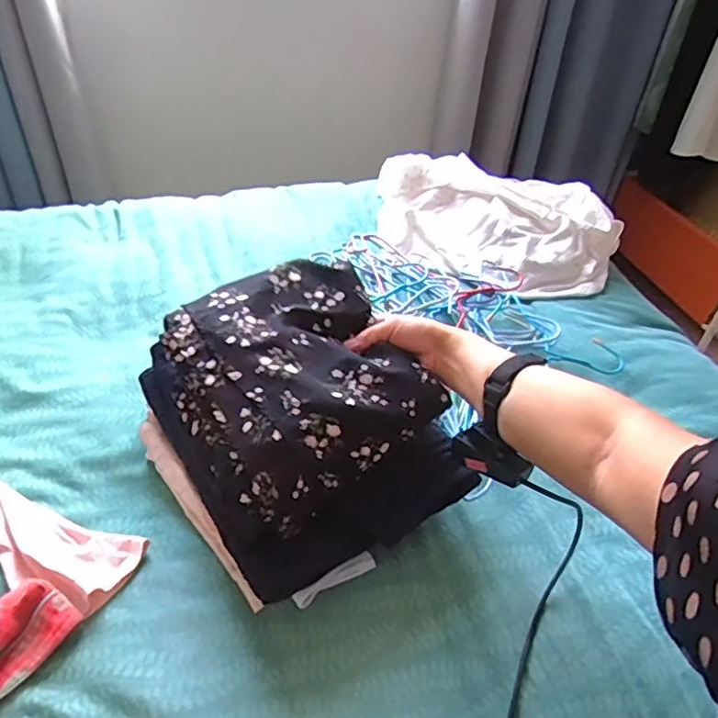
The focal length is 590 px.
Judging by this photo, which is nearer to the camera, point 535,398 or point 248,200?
point 535,398

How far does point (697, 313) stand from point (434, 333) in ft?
5.526

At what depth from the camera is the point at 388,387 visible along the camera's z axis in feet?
1.856

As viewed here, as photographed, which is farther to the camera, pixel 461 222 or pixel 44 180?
pixel 44 180

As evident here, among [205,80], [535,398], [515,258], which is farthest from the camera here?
[205,80]

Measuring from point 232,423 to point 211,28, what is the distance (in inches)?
51.91

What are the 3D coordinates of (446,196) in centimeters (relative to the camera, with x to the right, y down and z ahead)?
(15.8, -29.4, 106.7)

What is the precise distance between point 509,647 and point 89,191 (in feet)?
4.596

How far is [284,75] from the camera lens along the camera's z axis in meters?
1.580

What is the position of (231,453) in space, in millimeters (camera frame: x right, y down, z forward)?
(-110, 81, 511)

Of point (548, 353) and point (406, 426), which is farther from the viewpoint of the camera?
point (548, 353)

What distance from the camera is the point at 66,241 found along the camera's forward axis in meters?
0.984

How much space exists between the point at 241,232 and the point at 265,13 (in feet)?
2.454

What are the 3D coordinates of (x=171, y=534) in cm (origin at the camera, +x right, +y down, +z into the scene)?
(-19.2, 18.0, 60.6)

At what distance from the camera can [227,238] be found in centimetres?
103.3

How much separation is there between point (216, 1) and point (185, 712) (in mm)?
1499

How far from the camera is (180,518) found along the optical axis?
622 mm

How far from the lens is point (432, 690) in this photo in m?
0.513

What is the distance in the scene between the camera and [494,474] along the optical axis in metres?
0.524

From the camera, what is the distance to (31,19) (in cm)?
122.3

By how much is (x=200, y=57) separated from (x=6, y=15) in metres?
0.459

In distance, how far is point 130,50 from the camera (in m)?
1.504

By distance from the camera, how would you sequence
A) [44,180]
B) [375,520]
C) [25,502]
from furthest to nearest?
[44,180], [25,502], [375,520]
